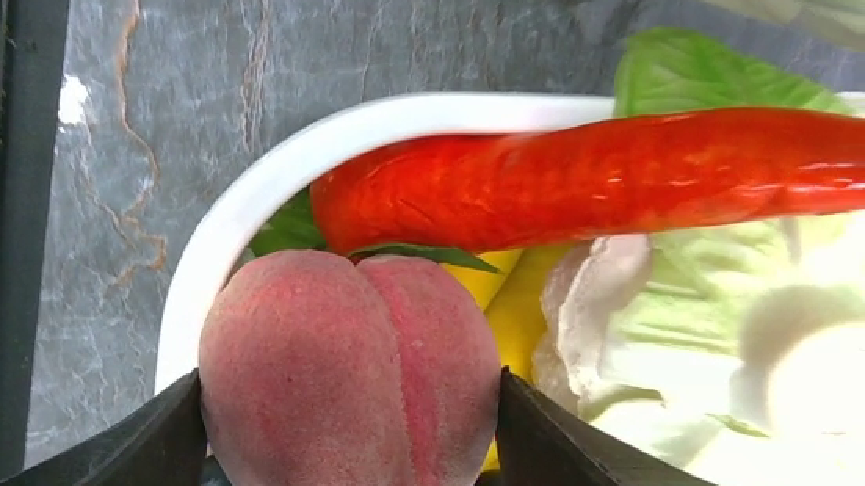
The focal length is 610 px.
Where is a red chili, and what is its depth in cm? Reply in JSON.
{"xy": [477, 193], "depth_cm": 14.9}
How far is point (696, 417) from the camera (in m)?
0.147
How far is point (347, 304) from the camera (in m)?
0.125
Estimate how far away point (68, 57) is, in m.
0.195
